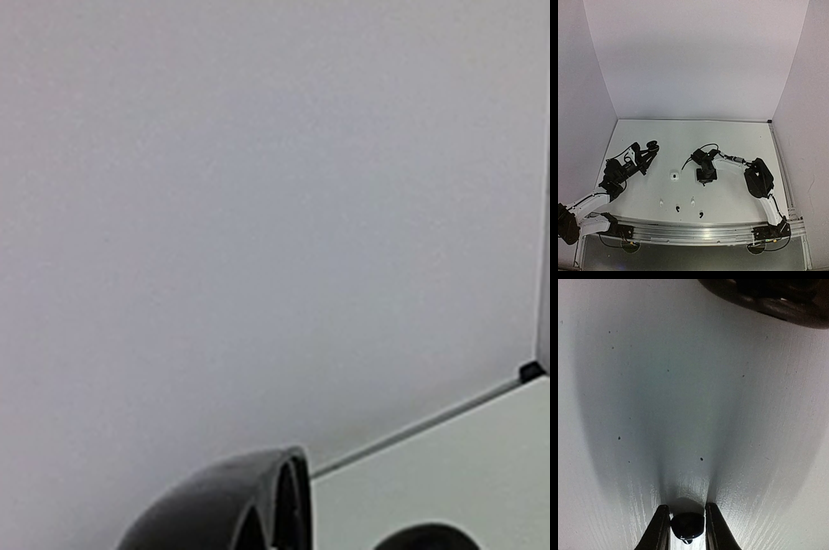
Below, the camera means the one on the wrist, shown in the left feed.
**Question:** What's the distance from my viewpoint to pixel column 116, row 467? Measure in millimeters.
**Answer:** 647 mm

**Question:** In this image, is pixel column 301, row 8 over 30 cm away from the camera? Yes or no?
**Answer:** yes

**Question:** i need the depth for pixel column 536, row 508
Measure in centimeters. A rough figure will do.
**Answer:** 67 cm

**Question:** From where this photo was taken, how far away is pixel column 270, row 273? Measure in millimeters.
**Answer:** 703 mm

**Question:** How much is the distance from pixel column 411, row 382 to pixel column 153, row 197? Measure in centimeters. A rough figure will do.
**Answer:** 35 cm

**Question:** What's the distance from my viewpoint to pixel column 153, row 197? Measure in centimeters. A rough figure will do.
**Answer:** 62 cm

